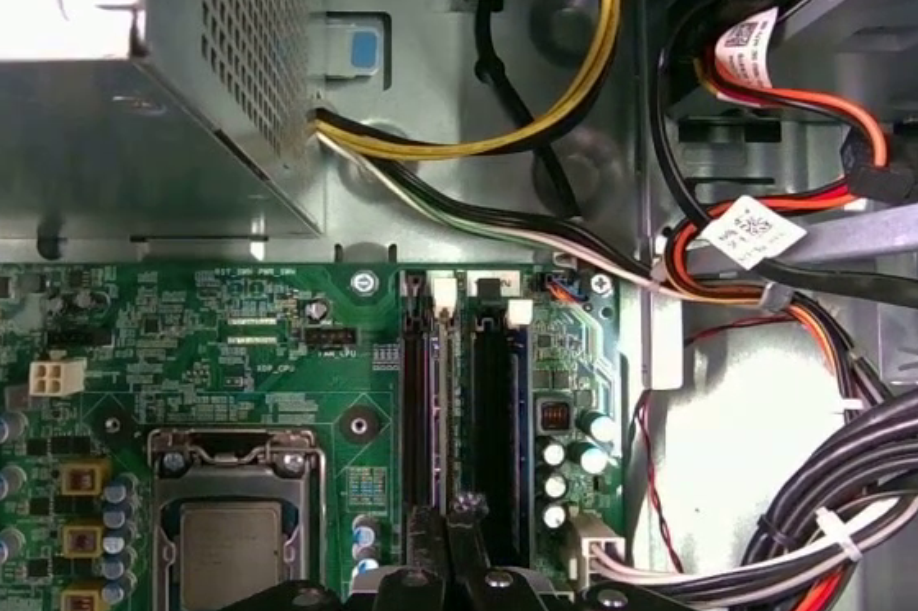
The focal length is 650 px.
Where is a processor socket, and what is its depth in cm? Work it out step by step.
Location: (227, 549)
Edge pixels: (152, 531), (326, 526)
Apparent size = sqrt((326 - 152)^2 + (531 - 526)^2) = 174 px
True size: about 5.1 cm
Distance from the camera = focal length * true size / apparent size = 650 * 5.1 / 174 = 19.1 cm
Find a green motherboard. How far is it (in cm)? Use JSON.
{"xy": [241, 354], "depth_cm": 19.9}
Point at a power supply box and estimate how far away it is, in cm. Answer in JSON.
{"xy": [45, 41], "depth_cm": 5.9}
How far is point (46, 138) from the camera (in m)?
0.087
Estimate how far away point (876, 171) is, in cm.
12.7
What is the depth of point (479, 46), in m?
0.214
